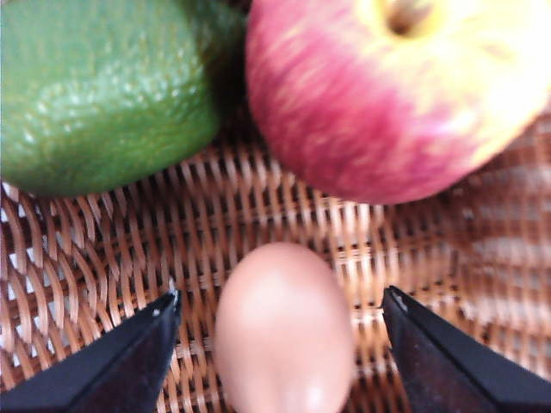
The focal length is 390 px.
What is the distance between the camera and the point at (89, 247), in mm? No need to be exact.
Answer:
Estimated at 143 millimeters.
What distance separates the point at (62, 161) from the camera, in mm? No need to be exact.
Answer:
Somewhere near 99 millimeters.
What distance separates the point at (510, 350) from the camera, in mm? No need to be exact.
Answer:
The camera is 127 millimeters from the point at (510, 350).
Out of the point at (343, 43) and the point at (372, 349), which is closer in?
Answer:
I'd say the point at (343, 43).
